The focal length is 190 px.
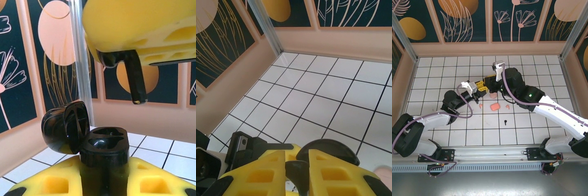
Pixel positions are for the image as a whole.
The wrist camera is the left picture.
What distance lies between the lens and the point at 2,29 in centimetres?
54.6

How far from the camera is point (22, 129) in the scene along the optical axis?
62.0 centimetres

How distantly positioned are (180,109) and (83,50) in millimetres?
469

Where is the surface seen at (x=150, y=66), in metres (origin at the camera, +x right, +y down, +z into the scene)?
(0.201, -0.119, 0.698)

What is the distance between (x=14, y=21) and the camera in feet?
1.892

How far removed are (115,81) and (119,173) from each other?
73.4 cm

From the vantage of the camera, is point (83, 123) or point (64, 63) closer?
point (83, 123)

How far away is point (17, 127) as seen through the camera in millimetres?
605

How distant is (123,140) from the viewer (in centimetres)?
8.2

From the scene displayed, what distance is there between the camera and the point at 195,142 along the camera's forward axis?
2.205 feet

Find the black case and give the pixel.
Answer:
(105, 148)

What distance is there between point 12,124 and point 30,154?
0.128 metres

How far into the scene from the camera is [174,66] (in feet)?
2.143

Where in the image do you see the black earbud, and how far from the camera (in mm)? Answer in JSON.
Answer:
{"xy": [135, 76], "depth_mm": 65}

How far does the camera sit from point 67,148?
3.10 inches

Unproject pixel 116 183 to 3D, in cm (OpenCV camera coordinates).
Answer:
(0.7, 3.3, 7.1)

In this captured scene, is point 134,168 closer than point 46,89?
Yes

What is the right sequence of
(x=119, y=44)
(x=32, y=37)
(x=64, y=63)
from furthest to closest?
(x=64, y=63) > (x=32, y=37) > (x=119, y=44)

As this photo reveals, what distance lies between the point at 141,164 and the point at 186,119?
67.2cm
